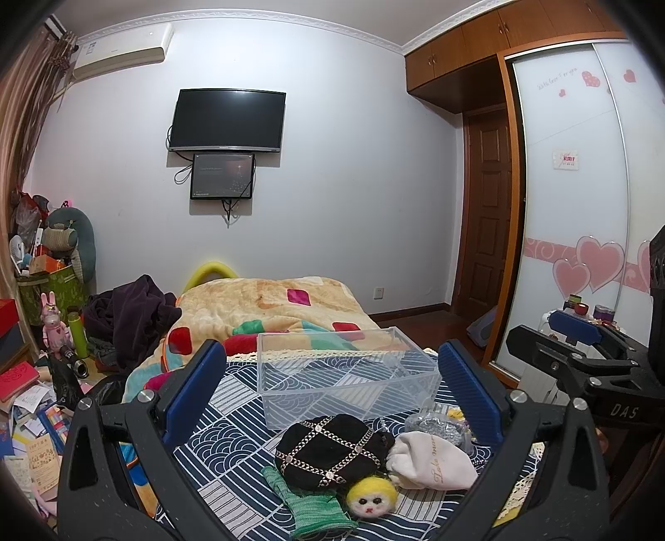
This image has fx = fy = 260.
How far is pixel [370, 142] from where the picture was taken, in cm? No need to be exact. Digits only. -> 175
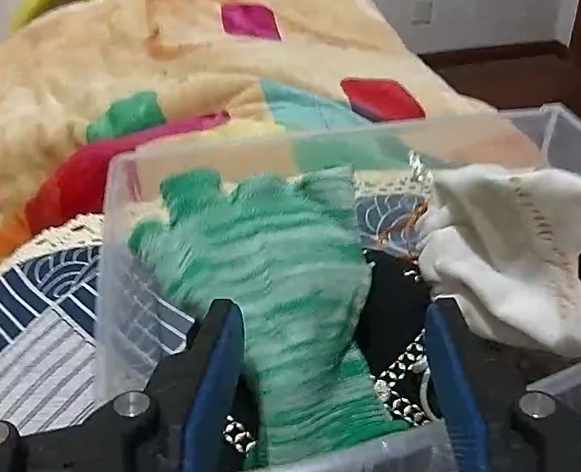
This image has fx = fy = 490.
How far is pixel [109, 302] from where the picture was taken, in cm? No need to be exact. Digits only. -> 15
